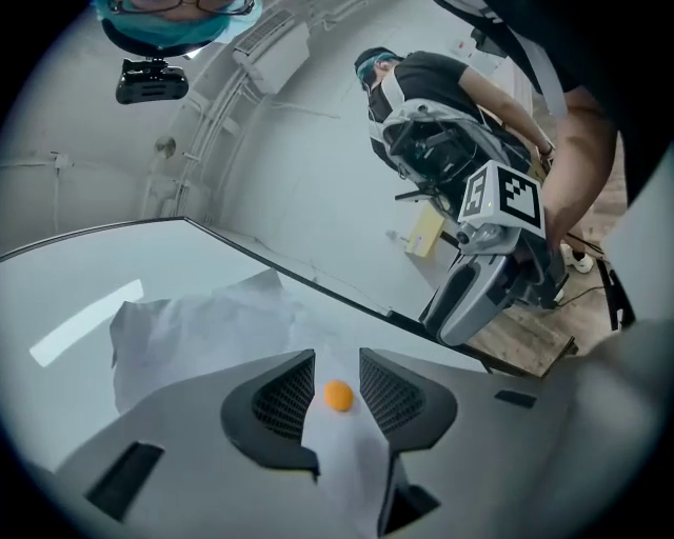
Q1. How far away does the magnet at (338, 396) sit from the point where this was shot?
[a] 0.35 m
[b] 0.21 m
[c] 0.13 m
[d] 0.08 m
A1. [c] 0.13 m

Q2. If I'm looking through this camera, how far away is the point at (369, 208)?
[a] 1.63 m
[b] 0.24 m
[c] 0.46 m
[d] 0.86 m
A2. [a] 1.63 m

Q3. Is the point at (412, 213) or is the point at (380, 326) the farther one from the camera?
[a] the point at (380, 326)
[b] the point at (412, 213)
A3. [b] the point at (412, 213)

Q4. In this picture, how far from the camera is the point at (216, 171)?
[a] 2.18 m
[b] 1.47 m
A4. [b] 1.47 m

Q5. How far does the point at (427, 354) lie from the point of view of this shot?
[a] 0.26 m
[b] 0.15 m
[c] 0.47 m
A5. [a] 0.26 m

